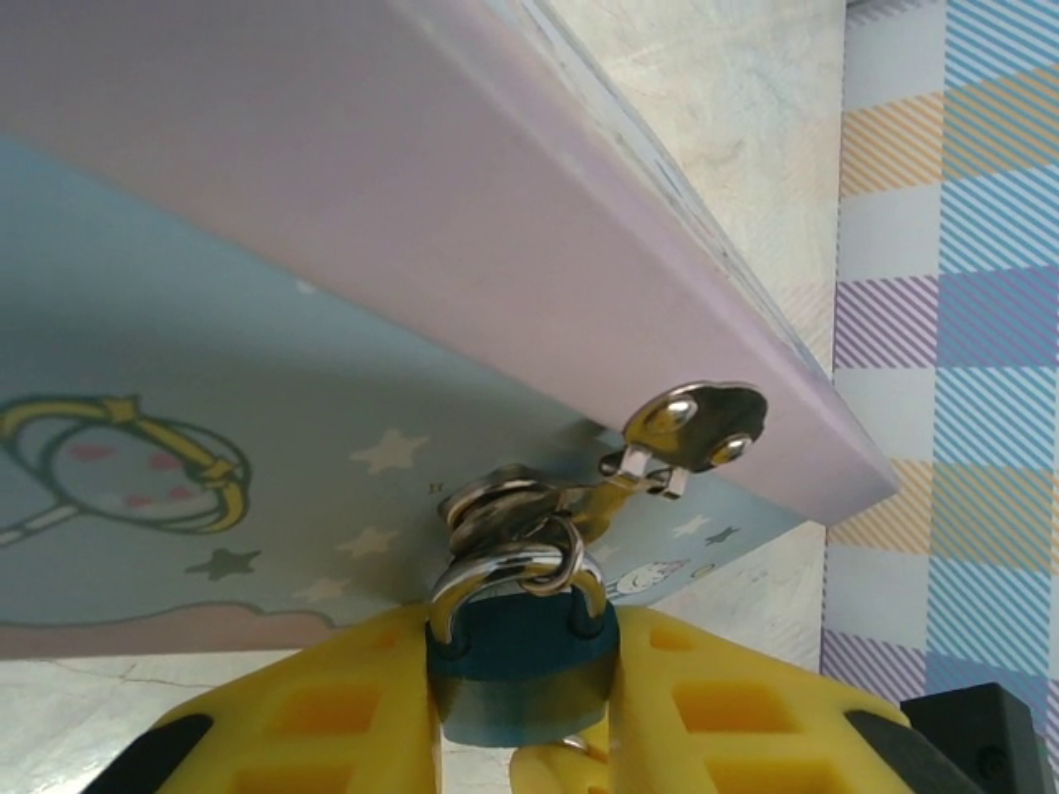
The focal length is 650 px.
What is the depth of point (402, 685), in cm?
6.8
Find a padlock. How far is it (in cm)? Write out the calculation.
Pixel: (523, 662)
Opposite edges: (427, 645), (618, 645)
Size in the image = 618 − 427 = 191 px
Physical size ≈ 2.3 cm
Depth = focal length × physical size ÷ size in the image = 650 × 2.3 ÷ 191 = 7.8 cm
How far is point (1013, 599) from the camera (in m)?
0.558
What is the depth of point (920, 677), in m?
0.596
